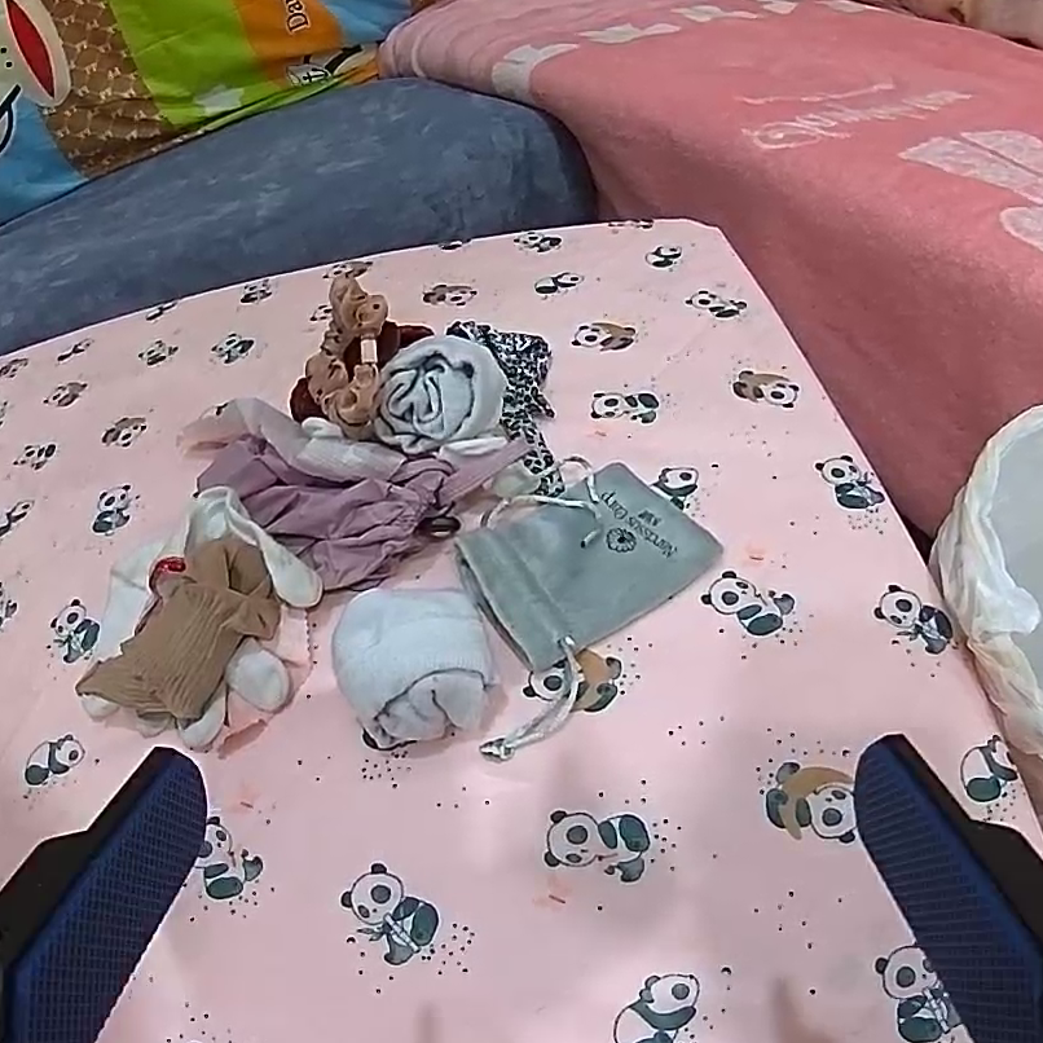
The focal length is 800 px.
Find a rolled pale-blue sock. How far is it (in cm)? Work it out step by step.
Position in the image: (414, 665)
Endpoints: (332, 672), (495, 659)
Apparent size = √((495 − 332)² + (672 − 659)²) = 164 px
True size ≈ 5.7 cm
Depth = focal length × true size ÷ apparent size = 800 × 5.7 ÷ 164 = 27.8 cm
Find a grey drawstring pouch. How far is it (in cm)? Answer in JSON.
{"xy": [589, 575], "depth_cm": 32.0}
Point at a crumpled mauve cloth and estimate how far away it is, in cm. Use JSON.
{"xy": [350, 507], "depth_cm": 32.8}
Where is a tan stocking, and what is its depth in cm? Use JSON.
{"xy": [185, 646], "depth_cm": 28.3}
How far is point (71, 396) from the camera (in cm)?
49.0
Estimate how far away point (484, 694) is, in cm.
27.2
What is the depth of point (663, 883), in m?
0.23
